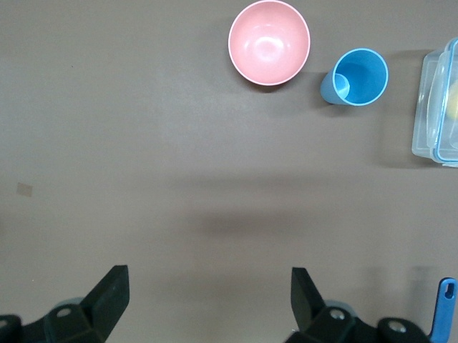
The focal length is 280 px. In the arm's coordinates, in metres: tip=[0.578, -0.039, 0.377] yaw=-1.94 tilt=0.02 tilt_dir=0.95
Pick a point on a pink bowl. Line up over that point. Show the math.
Pink bowl: pixel (269, 35)
Going straight down, the gripper lands at: (226, 181)
Gap right in the picture ~ 0.078 m
Gap up in the picture ~ 0.263 m
Picture right, in the arm's axes = (cos(yaw), sin(yaw)) = (cos(-1.94), sin(-1.94)) = (-0.361, -0.933)
Picture up, in the arm's axes = (-sin(yaw), cos(yaw)) = (0.933, -0.361)
Move = gap right * picture right + gap up * picture up = 0.078 * (-0.361, -0.933) + 0.263 * (0.933, -0.361) = (0.217, -0.168) m
Goal = tip + move = (0.578, -0.039) + (0.217, -0.168) = (0.795, -0.207) m
Distance to move = sqrt(0.217**2 + (-0.168)**2) = 0.274 m
Lined up already (within 0.02 m)? 0.274 >= 0.02, so no
